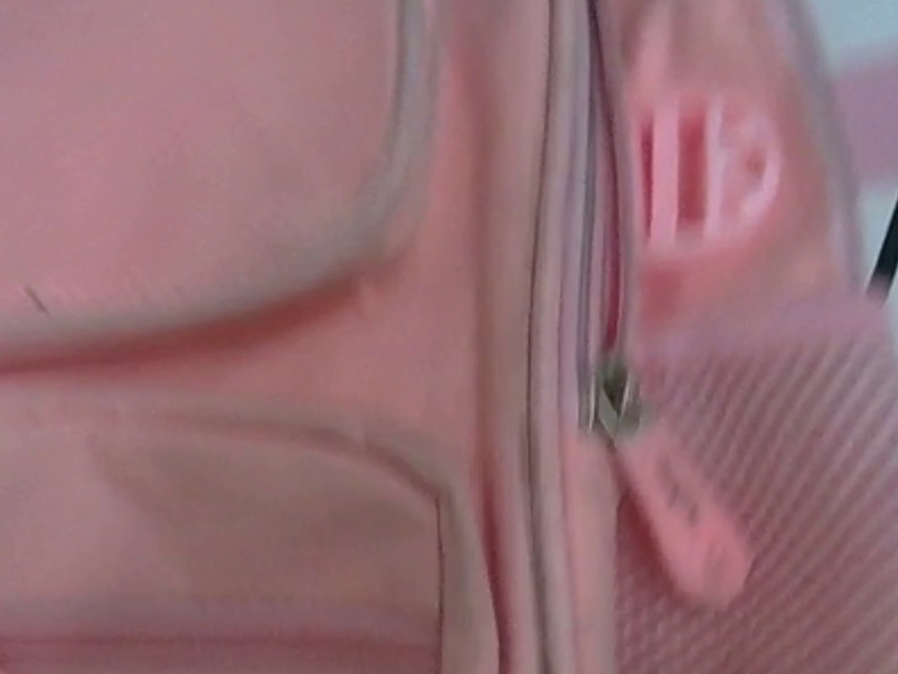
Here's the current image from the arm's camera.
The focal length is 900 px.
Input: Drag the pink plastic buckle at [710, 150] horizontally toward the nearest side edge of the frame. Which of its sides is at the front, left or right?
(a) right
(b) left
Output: a
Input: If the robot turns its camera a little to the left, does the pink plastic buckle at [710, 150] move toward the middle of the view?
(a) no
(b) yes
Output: a
